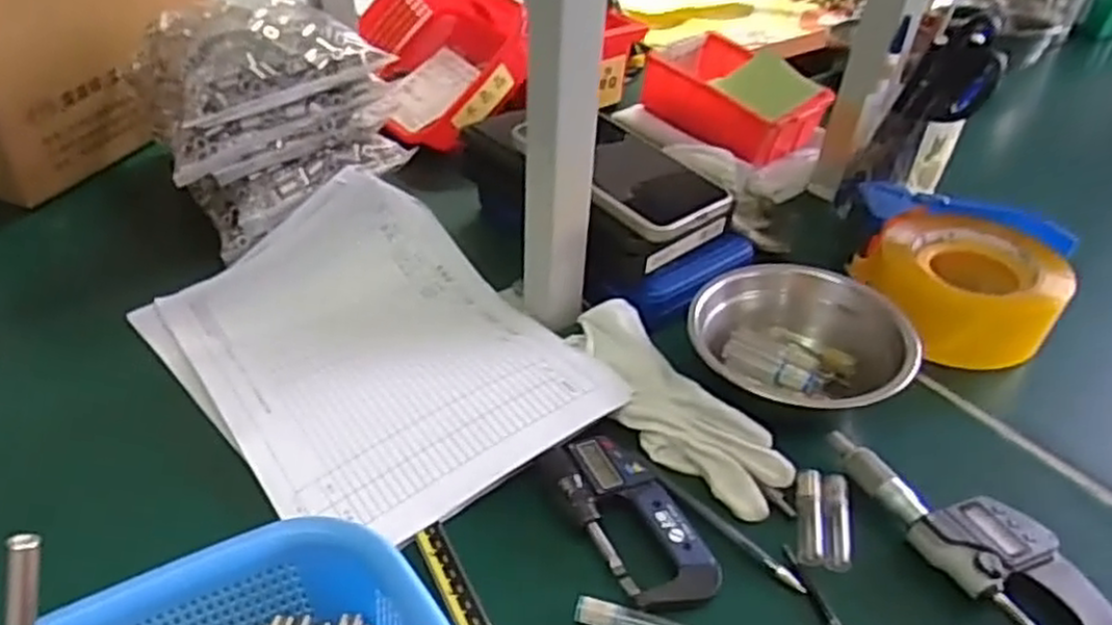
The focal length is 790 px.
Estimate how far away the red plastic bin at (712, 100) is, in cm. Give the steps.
Edges: (647, 56), (815, 133)
True size ≈ 16.4 cm
Apparent size = √((815 - 647)² + (133 - 56)²) = 185 px
Depth = focal length · true size / apparent size = 790 · 16.4 / 185 = 70.0 cm
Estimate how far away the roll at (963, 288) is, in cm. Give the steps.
Edges: (877, 231), (1044, 343)
True size ≈ 13.4 cm
Apparent size = √((1044 - 877)² + (343 - 231)²) = 201 px
Depth = focal length · true size / apparent size = 790 · 13.4 / 201 = 52.7 cm
